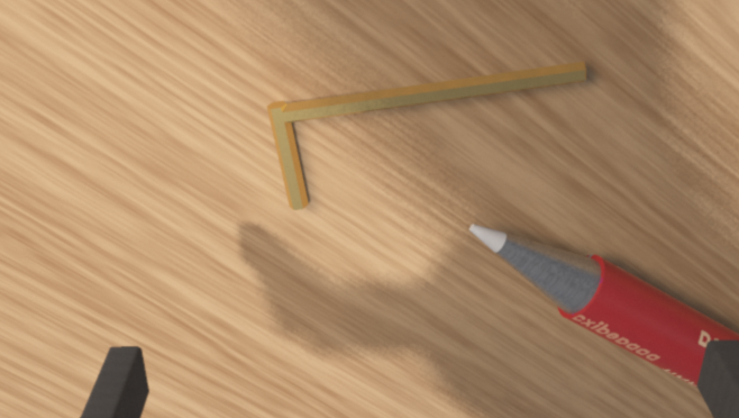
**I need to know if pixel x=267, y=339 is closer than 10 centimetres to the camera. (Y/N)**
N.

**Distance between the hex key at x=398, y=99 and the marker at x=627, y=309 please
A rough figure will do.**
roughly 8 centimetres

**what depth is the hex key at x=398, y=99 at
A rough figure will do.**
Maybe 19 centimetres.

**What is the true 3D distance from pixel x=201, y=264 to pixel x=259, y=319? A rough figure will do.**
Roughly 2 centimetres in a straight line.

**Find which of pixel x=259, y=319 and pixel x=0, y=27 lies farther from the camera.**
Pixel x=259, y=319 is further.

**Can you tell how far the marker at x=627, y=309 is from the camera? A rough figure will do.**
About 20 centimetres from the camera.

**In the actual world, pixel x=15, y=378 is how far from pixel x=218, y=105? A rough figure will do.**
My estimate is 11 centimetres.

